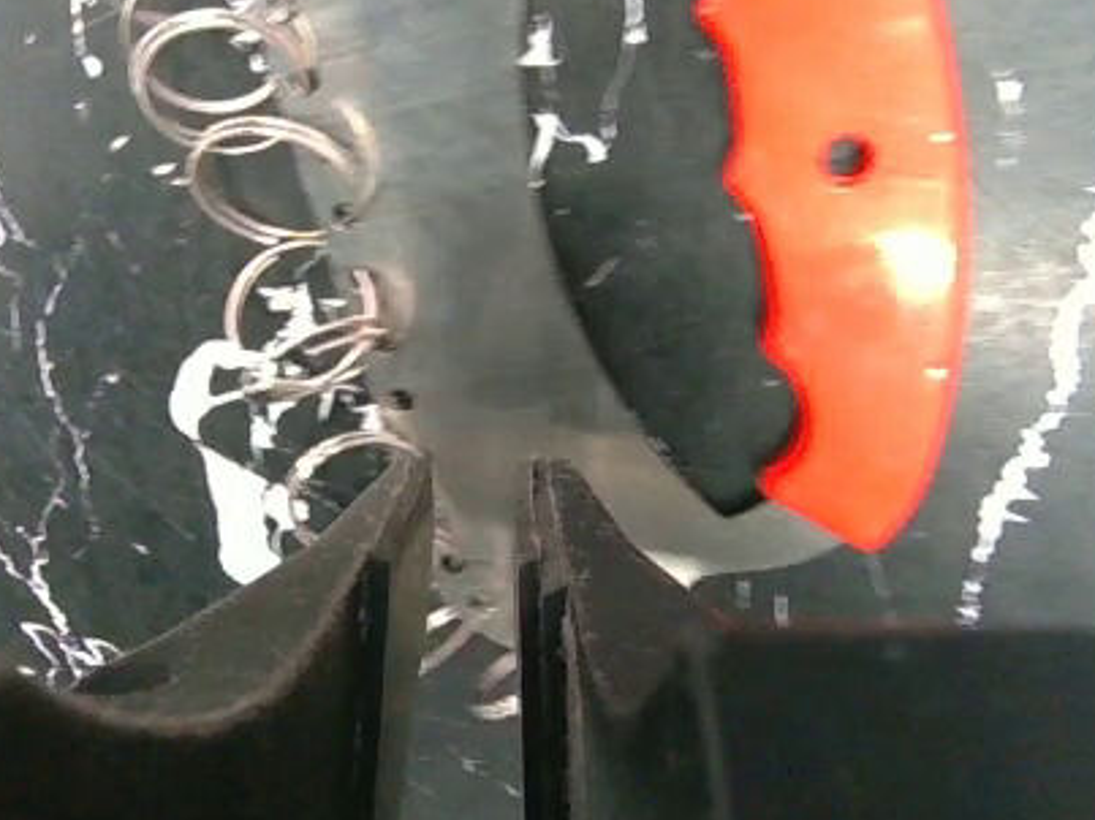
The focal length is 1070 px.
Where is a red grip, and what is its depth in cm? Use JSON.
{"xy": [819, 6], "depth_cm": 13.4}
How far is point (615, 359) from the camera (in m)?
0.160
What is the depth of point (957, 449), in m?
0.156
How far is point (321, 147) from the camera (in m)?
0.156
